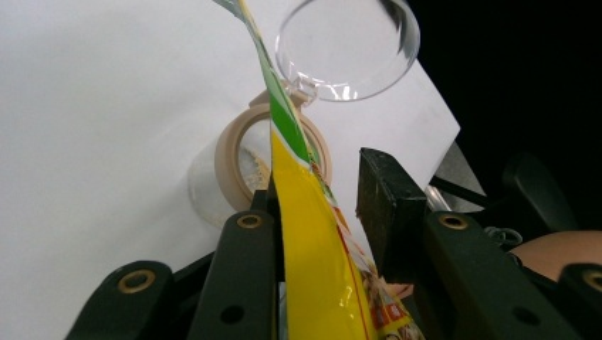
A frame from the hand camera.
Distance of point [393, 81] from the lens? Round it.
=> around 19 centimeters
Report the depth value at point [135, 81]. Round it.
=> around 25 centimeters
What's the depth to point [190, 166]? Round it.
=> around 26 centimeters
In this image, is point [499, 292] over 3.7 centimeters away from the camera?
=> yep
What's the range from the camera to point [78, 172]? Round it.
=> around 22 centimeters
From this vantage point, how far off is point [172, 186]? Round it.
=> around 25 centimeters
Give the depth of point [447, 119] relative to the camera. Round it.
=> around 49 centimeters
